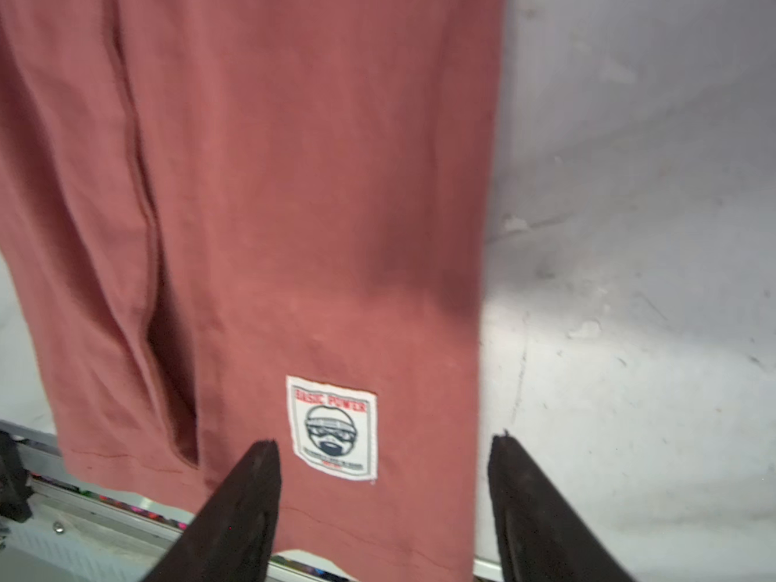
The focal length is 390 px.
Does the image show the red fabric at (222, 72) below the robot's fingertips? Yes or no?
No.

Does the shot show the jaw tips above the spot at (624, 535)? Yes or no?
Yes.

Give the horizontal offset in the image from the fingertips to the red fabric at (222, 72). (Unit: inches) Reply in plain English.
The off-center distance of the red fabric at (222, 72) from the gripper centerline is 2.0 inches left.

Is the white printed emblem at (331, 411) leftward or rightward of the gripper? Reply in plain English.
The lateral correction needed for the white printed emblem at (331, 411) is to the left.

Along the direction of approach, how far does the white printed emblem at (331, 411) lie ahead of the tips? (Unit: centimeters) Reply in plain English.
In the gripper's forward direction, the gap from the tips to the white printed emblem at (331, 411) measures 5.3 centimeters.

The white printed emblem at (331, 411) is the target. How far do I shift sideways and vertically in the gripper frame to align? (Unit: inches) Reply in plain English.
In the gripper's frame, pointing the fingers straight at the white printed emblem at (331, 411) calls for a shift of 0.8 inches left and 1.8 inches down.

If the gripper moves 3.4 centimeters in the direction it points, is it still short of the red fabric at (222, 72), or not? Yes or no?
Yes

